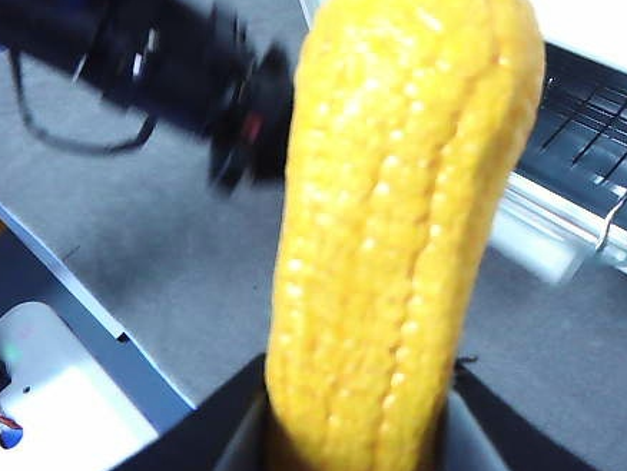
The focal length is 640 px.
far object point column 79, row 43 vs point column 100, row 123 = point column 100, row 123
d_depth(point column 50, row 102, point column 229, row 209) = 5.8 inches
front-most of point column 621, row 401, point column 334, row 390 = point column 334, row 390
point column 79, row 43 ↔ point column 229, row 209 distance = 9.8 inches
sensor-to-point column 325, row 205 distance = 3.6 inches
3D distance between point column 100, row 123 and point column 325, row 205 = 25.7 inches
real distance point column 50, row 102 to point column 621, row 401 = 25.2 inches
